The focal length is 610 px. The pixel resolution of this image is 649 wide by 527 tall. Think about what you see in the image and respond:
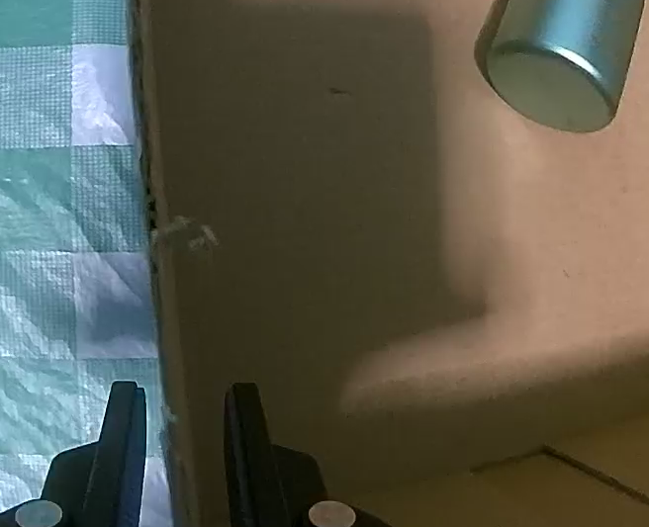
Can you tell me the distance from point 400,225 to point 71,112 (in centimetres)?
10.1

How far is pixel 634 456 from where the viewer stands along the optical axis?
7.17 inches

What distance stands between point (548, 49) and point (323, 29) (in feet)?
0.221

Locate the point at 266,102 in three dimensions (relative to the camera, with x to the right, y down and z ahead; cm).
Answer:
(-1.6, -4.6, 16.9)

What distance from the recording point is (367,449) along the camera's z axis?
180 mm

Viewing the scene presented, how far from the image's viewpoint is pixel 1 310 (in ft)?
0.487

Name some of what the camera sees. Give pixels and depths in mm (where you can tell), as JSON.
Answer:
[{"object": "green metal tin", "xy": [564, 21], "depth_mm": 156}, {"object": "cardboard box", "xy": [173, 268]}]

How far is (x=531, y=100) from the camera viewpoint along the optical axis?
0.181 metres

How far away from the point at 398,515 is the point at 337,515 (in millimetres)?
97

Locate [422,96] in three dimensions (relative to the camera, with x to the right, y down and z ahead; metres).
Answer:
(0.032, -0.051, 0.183)

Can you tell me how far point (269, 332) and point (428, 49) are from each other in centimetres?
10.1

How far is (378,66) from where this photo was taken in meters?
0.178

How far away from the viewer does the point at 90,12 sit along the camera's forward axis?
0.154 meters

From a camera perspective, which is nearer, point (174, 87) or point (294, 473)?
point (294, 473)

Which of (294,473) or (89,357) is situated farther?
(89,357)

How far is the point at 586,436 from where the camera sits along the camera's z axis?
20.4 cm

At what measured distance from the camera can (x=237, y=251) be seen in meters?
0.167

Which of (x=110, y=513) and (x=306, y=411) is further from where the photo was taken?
(x=306, y=411)
